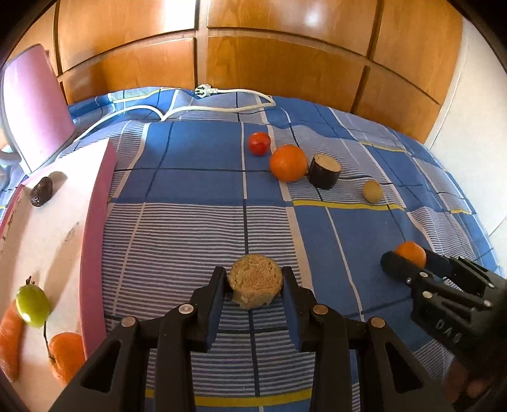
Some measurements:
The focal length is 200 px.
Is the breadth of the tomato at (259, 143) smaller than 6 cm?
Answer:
Yep
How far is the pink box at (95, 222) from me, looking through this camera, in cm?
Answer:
About 11.5 cm
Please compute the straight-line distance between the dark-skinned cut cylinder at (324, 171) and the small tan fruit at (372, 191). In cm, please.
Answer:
About 6.3 cm
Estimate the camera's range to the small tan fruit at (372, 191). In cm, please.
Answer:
About 18.5 cm
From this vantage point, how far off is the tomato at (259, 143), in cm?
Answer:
About 20.9 cm
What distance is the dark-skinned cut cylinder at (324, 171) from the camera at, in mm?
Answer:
About 182 mm
